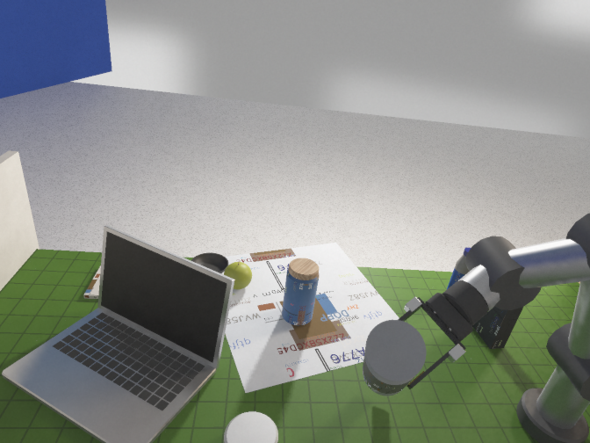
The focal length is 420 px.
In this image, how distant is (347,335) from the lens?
924 millimetres

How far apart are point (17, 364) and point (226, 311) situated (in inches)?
14.88

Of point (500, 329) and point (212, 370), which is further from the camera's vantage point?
point (500, 329)

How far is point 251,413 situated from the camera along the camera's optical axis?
27.38 inches

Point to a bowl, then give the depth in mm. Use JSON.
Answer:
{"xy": [212, 261], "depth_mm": 1100}

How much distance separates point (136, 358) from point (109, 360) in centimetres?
4.6

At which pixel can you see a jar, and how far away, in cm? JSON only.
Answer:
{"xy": [300, 291], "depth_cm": 88.1}

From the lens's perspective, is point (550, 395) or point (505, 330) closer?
point (550, 395)

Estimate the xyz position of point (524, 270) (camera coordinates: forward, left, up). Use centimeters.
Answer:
(64.8, -36.2, -7.7)

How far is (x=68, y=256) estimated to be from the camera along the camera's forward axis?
106.6cm

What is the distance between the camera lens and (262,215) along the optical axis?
2.71m

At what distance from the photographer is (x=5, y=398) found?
0.72m

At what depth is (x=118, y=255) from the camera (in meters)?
0.85

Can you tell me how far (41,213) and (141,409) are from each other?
2.13 meters

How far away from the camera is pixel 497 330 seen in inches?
35.72

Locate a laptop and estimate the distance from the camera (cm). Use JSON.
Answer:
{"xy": [133, 344], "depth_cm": 82.5}

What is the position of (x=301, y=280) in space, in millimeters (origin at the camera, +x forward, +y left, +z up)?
(873, -14, -123)

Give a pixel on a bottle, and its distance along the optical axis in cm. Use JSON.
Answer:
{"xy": [392, 357], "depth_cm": 52.5}

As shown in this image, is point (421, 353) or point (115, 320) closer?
point (421, 353)

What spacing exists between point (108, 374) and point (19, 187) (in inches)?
19.89

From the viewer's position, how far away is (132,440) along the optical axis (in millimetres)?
661
